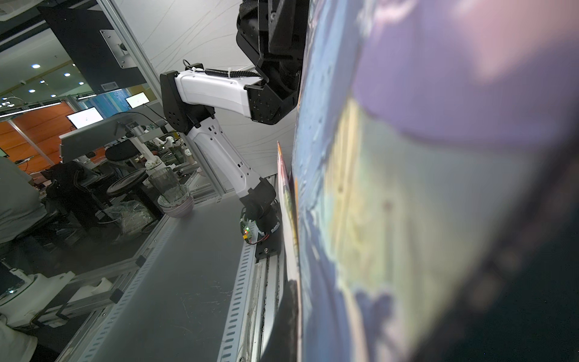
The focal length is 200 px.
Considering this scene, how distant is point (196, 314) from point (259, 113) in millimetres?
446

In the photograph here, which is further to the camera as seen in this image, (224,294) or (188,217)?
(188,217)

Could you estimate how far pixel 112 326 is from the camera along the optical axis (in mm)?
539

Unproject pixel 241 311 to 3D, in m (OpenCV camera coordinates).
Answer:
(-0.102, 0.261, 0.449)

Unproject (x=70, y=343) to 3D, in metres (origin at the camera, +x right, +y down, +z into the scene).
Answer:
(-0.549, 0.380, 0.545)

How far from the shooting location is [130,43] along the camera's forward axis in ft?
2.160

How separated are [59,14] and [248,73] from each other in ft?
2.330

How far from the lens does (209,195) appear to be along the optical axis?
0.944 meters

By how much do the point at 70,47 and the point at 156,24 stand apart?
0.268m

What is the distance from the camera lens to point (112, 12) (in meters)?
0.620

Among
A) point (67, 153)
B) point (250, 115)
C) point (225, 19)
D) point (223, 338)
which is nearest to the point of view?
point (250, 115)

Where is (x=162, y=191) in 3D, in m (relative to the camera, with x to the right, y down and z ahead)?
(-0.501, 0.037, 0.828)

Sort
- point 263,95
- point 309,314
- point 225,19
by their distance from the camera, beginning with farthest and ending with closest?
point 225,19, point 263,95, point 309,314

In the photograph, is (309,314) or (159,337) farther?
(159,337)

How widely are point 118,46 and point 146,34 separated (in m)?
0.176

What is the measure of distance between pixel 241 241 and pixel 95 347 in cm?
38.9

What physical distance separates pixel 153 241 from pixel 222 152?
558 mm

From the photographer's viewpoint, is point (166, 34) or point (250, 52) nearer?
point (250, 52)

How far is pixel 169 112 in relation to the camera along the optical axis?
0.440 meters

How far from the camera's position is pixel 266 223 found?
0.574 m

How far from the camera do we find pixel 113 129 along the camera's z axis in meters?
0.816

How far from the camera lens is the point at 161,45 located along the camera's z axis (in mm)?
663

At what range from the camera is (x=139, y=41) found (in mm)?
661
